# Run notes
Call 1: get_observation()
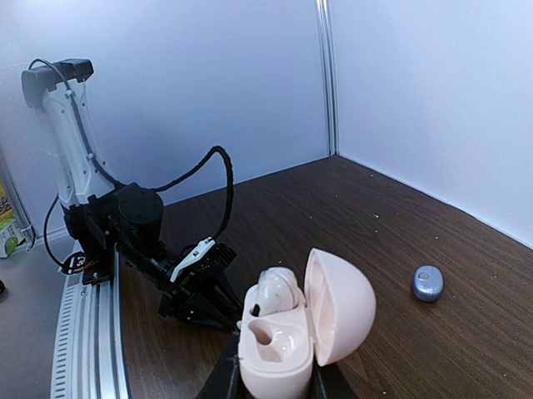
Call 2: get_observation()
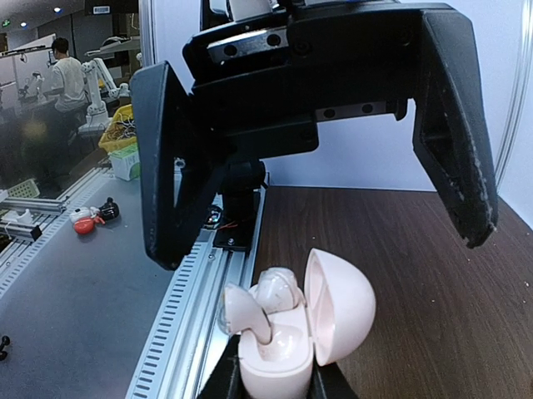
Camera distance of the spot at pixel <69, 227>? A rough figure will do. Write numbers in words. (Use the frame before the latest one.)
Forty-six centimetres.
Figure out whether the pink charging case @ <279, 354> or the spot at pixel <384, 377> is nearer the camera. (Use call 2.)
The pink charging case @ <279, 354>.
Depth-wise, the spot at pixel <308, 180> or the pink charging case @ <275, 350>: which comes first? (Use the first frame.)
The pink charging case @ <275, 350>.
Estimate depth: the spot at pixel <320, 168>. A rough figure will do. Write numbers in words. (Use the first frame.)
Eighty-three centimetres.
